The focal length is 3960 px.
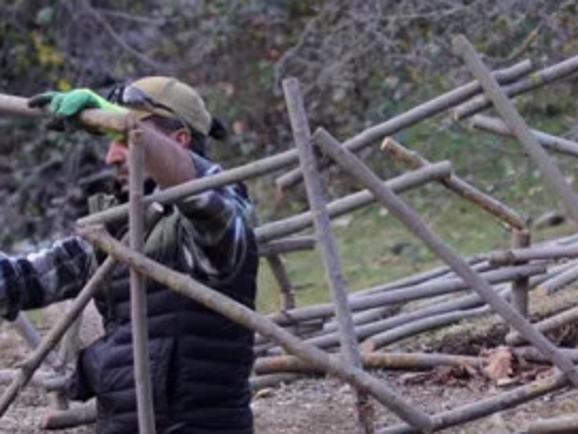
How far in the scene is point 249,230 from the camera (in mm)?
12552

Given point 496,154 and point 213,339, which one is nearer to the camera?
point 213,339

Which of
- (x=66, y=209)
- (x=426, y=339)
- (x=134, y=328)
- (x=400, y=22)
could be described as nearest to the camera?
(x=134, y=328)

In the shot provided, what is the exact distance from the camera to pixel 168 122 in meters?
12.8

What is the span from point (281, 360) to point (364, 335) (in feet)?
2.58

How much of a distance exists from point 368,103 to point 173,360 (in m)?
18.4

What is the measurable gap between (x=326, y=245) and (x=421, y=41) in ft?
49.3

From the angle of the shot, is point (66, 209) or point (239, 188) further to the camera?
point (66, 209)

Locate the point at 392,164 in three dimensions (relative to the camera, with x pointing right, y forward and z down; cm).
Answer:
(82, 3141, -41)

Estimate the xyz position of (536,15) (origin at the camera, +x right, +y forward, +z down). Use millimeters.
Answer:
(1611, 25712, -1307)

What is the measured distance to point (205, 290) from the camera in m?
12.0

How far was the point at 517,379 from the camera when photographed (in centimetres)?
1661

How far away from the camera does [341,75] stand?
27628mm

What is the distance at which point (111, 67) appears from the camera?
3470 cm

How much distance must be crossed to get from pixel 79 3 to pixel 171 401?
22353 millimetres

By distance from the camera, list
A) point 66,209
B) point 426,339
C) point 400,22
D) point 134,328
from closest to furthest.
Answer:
point 134,328 < point 426,339 < point 400,22 < point 66,209

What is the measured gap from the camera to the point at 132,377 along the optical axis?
12.7 meters

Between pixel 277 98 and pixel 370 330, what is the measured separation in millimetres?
16487

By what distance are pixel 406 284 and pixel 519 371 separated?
2.07 meters

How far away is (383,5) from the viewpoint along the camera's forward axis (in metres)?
26.3

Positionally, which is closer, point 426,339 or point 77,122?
point 77,122

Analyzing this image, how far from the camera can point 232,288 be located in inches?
497

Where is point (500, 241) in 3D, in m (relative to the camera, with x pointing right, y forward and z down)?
(1.47, 27.50, 0.17)
